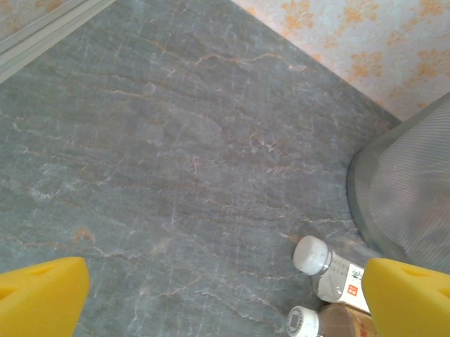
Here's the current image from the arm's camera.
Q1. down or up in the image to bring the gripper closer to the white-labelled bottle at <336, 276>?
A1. Down

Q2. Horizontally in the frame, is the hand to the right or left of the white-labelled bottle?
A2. Left

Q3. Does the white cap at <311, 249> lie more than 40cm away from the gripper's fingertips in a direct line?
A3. Nope

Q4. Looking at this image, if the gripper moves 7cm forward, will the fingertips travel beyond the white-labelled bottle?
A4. Nope

